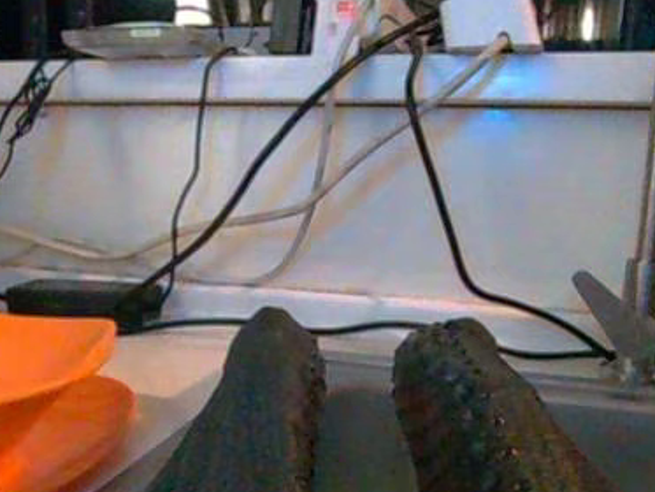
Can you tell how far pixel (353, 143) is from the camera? 57.8cm or so.
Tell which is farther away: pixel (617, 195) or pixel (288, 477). Pixel (617, 195) is more distant.
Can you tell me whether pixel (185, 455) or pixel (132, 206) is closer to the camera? That would be pixel (185, 455).
